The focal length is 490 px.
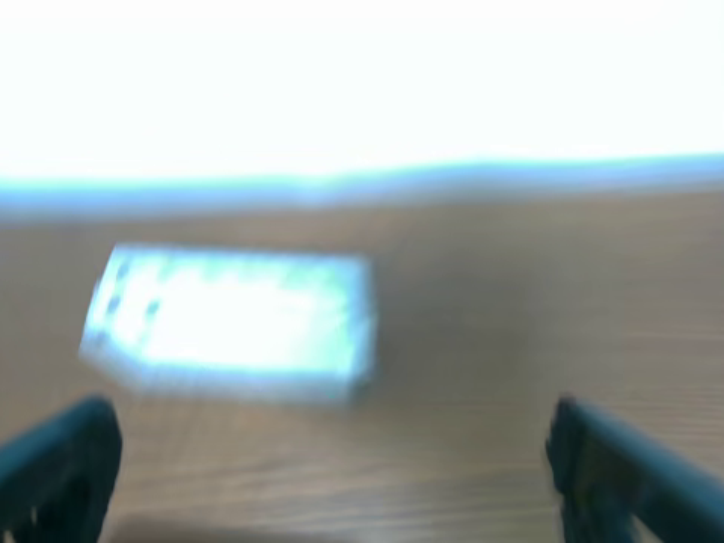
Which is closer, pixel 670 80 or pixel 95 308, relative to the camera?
pixel 670 80

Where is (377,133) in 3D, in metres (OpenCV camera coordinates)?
(0.013, -0.120, 0.430)

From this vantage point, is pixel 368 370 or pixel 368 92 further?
pixel 368 92

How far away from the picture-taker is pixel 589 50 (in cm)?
35.2

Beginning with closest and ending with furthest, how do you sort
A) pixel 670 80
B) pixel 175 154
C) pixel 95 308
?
1. pixel 670 80
2. pixel 95 308
3. pixel 175 154

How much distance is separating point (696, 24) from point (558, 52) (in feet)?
0.27

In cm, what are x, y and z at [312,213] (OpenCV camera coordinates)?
(-4.4, -5.1, 43.4)

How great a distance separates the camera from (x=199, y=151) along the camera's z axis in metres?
0.46

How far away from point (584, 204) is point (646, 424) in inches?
6.97

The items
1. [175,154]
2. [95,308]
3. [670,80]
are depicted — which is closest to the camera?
[670,80]

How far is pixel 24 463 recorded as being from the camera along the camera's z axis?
0.230ft

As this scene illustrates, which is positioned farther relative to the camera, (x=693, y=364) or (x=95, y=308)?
(x=95, y=308)

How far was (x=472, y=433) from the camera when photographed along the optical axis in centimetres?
33.7

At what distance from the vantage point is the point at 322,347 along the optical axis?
351 mm

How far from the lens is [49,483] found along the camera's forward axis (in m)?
0.07

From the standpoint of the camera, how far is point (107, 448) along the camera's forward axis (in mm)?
88

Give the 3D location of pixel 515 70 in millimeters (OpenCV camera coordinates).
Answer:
(112, -148, 369)

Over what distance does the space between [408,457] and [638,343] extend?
183 mm

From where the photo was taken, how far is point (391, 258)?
0.41 metres

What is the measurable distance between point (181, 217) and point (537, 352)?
0.32 m

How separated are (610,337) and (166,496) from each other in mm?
332

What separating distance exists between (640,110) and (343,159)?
0.25 meters

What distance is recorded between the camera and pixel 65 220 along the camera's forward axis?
0.45 metres
